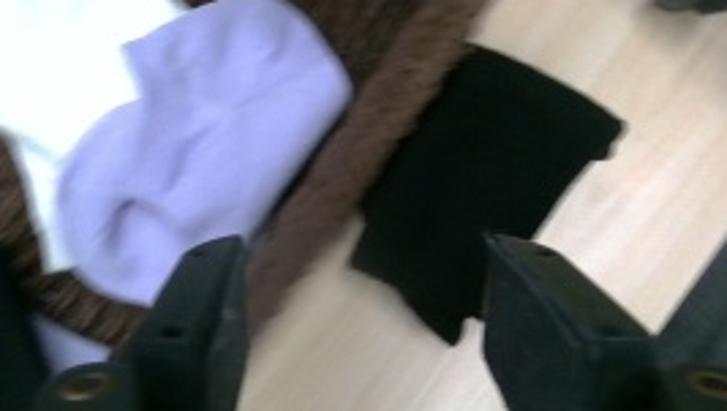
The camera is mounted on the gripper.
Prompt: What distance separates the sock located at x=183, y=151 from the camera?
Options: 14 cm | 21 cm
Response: 21 cm

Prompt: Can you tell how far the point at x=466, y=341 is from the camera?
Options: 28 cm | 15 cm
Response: 28 cm

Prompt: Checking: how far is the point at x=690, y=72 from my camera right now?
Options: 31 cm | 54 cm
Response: 31 cm

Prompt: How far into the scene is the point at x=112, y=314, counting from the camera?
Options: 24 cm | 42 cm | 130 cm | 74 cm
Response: 24 cm

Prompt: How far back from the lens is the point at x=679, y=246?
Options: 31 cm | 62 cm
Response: 31 cm

